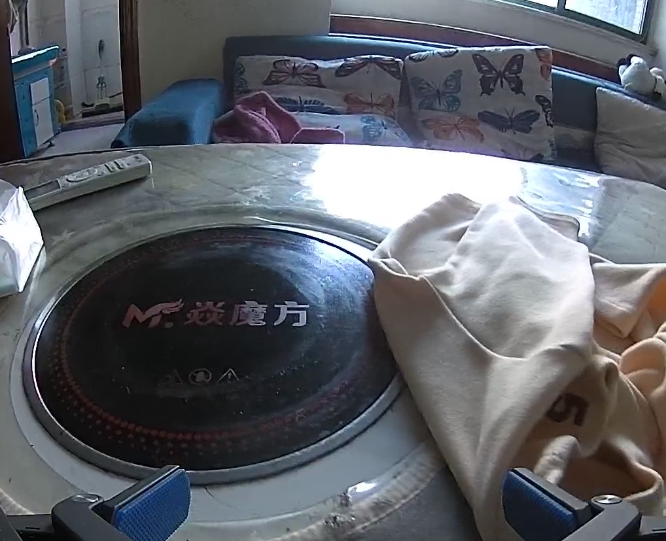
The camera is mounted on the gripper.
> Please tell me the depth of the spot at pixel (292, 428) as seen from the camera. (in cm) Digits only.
21.2
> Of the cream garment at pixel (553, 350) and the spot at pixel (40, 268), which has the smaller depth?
cream garment at pixel (553, 350)
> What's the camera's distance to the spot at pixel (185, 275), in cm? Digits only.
31.7
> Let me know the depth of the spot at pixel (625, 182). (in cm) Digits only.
58.4
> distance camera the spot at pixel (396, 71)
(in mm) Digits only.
1697
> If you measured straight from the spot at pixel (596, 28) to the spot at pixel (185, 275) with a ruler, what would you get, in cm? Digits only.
301.0
